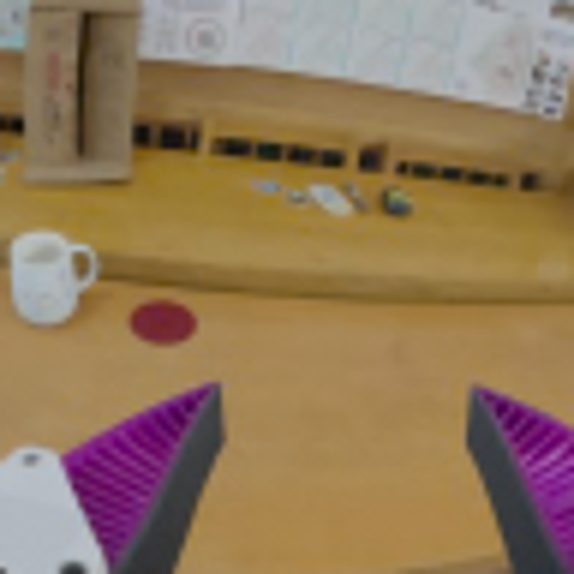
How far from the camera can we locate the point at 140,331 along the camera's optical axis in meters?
0.67

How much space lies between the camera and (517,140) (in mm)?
1183

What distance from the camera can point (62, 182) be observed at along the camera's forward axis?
2.882 ft

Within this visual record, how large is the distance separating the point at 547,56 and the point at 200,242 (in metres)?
0.93

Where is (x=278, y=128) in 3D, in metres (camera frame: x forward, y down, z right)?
(1.117, -0.346, -0.024)

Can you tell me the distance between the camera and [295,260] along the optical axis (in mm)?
782

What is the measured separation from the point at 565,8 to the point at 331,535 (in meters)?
1.21

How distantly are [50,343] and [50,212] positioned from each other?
270 mm

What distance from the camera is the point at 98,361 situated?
23.83 inches

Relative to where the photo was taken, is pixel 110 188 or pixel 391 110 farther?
pixel 391 110

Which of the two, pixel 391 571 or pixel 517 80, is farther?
pixel 517 80

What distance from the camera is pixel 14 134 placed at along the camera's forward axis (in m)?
1.06

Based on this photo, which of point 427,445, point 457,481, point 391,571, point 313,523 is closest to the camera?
point 391,571

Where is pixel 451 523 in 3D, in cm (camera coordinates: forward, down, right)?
(47.5, 24.7, 15.6)

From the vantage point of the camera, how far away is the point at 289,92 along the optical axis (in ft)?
3.58

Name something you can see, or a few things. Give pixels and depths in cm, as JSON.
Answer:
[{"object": "round wooden table", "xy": [337, 427], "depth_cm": 57.9}, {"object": "white mug", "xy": [50, 278], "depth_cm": 59.1}, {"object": "cardboard box", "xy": [86, 68], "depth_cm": 87.7}, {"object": "red coaster", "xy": [170, 313], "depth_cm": 70.5}]

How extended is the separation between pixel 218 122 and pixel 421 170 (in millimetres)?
491

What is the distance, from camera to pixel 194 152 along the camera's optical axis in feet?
3.75
